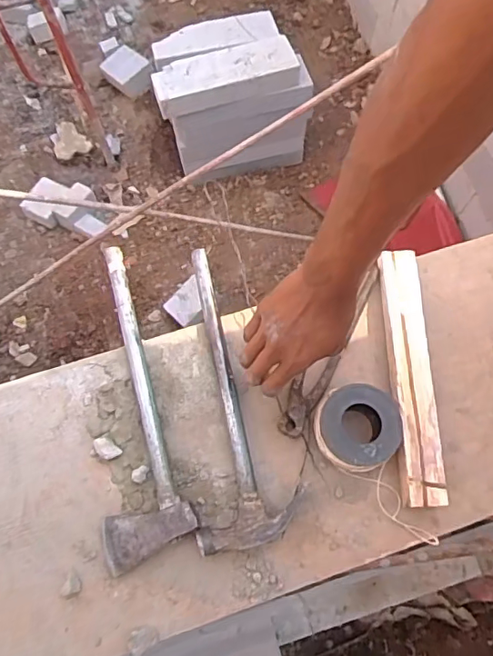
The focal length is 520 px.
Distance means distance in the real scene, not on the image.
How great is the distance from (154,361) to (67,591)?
0.250m

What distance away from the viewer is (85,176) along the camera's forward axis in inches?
107.86

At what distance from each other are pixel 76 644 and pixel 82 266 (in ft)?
6.723

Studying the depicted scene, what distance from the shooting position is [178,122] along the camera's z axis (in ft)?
7.134

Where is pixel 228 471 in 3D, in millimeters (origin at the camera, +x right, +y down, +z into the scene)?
(-19, 155, 565)

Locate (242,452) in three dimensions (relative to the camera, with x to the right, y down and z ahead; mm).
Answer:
(-4, 131, 545)

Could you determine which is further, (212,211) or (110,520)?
(212,211)

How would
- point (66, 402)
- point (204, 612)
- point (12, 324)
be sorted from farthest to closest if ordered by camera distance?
1. point (12, 324)
2. point (66, 402)
3. point (204, 612)

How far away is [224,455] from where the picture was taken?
1.878 feet

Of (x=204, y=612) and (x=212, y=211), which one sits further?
(x=212, y=211)

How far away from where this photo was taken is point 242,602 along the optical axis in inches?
20.49

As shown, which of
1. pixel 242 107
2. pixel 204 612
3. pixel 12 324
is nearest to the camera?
pixel 204 612

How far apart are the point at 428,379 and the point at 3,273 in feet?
8.116

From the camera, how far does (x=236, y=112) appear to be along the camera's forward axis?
2254 millimetres

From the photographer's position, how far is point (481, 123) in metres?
0.296

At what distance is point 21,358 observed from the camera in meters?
2.419

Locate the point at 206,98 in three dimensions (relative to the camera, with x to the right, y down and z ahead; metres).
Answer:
(-0.163, -0.945, 2.143)

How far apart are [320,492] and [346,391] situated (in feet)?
0.375

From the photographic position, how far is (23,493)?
21.93 inches

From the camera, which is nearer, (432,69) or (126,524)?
(432,69)

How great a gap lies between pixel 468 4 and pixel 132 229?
2.361 metres

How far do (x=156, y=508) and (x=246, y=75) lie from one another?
2003mm

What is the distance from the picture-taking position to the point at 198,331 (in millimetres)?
610
